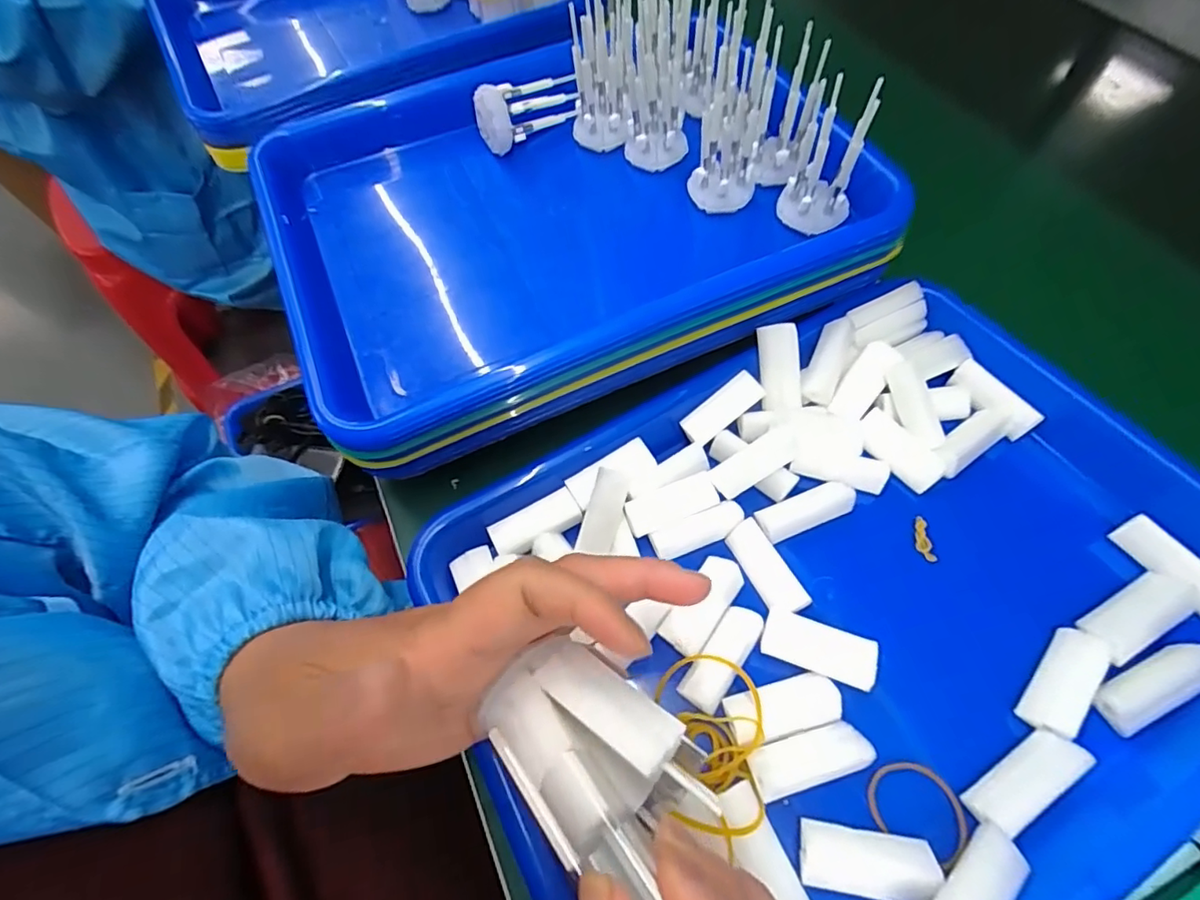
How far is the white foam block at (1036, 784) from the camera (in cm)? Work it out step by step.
Opposite edges: (981, 822), (1071, 741)
Real size ≈ 4.6 cm
Apparent size = √((1071 - 981)² + (822 - 741)²) = 121 px
Focal length ≈ 550 px
Depth = focal length · real size / apparent size = 550 · 4.6 / 121 = 20.9 cm
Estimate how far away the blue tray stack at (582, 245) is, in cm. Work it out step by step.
Opposite edges: (311, 416), (902, 170)
Real size ≈ 38.7 cm
Apparent size = √((902 - 311)² + (416 - 170)²) = 640 px
Depth = focal length · real size / apparent size = 550 · 38.7 / 640 = 33.3 cm
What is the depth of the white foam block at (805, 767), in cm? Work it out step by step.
Opposite edges: (755, 780), (867, 739)
Real size ≈ 4.7 cm
Apparent size = √((867 - 755)² + (780 - 739)²) = 119 px
Depth = focal length · real size / apparent size = 550 · 4.7 / 119 = 21.7 cm
